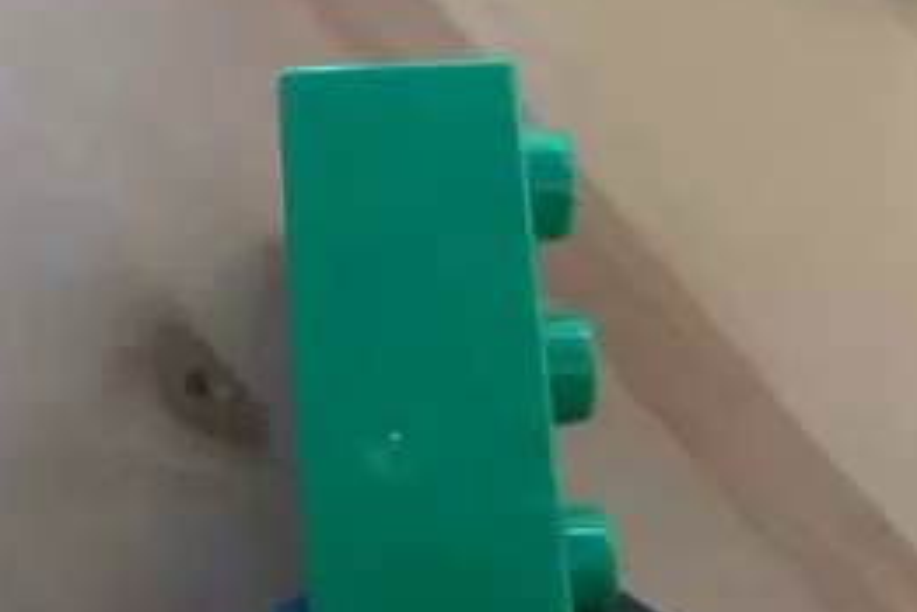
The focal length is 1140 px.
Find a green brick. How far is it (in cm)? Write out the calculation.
Pixel: (428, 442)
Opposite edges: (297, 494), (555, 473)
Size in pixels = √((555 − 297)² + (494 − 473)²) = 259 px
Physical size ≈ 1.9 cm
Depth = focal length × physical size / size in pixels = 1140 × 1.9 / 259 = 8.4 cm
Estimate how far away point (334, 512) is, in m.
0.084
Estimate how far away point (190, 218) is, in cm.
12.3
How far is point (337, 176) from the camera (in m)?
0.088
